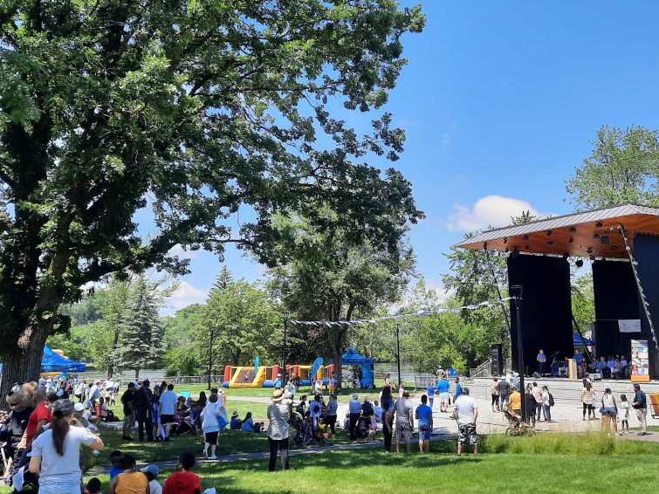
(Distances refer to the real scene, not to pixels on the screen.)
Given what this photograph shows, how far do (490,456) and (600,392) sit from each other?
1509 cm

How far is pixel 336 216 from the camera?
58.6ft

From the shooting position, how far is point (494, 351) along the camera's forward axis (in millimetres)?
33567

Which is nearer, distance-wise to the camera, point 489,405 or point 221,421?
point 221,421

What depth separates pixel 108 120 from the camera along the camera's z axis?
14.2 metres

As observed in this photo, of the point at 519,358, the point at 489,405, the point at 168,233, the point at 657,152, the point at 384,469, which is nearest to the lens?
the point at 384,469

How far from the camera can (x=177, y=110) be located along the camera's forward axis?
1356 centimetres

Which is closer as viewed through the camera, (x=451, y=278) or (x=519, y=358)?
(x=519, y=358)

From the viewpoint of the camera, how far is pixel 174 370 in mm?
64668

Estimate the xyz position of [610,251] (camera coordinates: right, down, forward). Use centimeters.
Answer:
(1648, 31, 3447)

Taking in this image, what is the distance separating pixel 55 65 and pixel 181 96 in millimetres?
2585

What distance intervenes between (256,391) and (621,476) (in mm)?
33204

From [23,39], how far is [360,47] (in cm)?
767

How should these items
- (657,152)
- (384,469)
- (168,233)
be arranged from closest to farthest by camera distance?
(384,469) < (168,233) < (657,152)

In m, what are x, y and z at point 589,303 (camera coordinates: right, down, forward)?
(22.28, 4.85, 50.78)

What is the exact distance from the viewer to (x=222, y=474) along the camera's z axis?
12003 mm

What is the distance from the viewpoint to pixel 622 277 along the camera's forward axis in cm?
3556

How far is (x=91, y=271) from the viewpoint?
16.3m

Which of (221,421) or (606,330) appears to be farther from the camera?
(606,330)

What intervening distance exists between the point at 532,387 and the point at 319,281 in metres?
8.27

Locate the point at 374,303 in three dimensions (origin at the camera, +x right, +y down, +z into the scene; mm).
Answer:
(3626, 4349, 48058)

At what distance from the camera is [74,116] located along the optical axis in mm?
14245

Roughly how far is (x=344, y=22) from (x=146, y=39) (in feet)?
15.7
